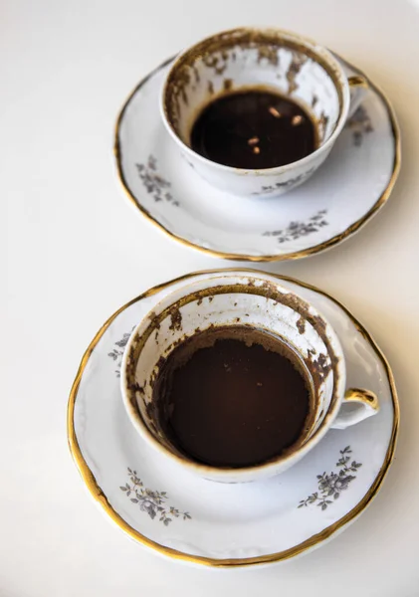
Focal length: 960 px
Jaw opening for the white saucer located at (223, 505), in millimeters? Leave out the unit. 110
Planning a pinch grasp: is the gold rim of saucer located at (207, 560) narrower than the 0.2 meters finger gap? Yes
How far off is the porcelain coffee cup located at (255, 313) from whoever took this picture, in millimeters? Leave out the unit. 347
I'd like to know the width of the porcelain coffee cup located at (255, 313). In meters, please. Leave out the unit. 0.074
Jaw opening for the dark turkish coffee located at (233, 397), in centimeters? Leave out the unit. 5.6
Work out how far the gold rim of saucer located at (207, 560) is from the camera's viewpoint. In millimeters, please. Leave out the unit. 313
